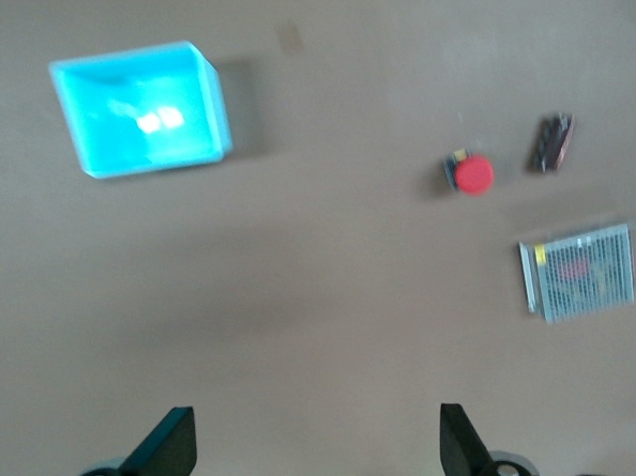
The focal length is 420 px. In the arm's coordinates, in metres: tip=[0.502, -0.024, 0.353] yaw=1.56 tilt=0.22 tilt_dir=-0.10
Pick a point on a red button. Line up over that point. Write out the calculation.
Red button: at (474, 175)
Where the gripper would land: (342, 218)
Gap right in the image ≈ 0.139 m
Gap up in the image ≈ 0.058 m
Image right, in the arm's axes = (cos(yaw), sin(yaw)) = (cos(1.56), sin(1.56)) = (0.011, 1.000)
Image up, in the arm's axes = (-sin(yaw), cos(yaw)) = (-1.000, 0.011)
Move = gap right * image right + gap up * image up = 0.139 * (0.011, 1.000) + 0.058 * (-1.000, 0.011) = (-0.056, 0.140) m
Goal = tip + move = (0.502, -0.024) + (-0.056, 0.140) = (0.446, 0.116) m
Length of the move = sqrt((-0.056)^2 + 0.140^2) = 0.151 m
Lined up to begin with (within 0.02 m)? 0.151 >= 0.02, so no
